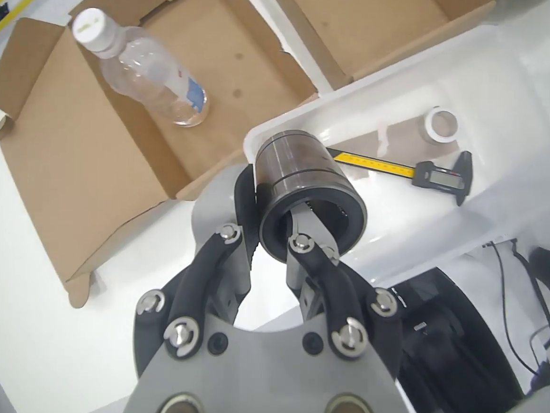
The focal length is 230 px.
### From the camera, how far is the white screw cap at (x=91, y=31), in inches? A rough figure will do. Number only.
6

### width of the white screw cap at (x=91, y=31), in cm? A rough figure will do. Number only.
3

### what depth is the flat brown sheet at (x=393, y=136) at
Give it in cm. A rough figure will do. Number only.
31

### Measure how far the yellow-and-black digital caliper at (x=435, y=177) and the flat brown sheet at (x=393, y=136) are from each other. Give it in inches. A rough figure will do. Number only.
3

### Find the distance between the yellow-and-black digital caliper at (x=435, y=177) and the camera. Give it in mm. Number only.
285

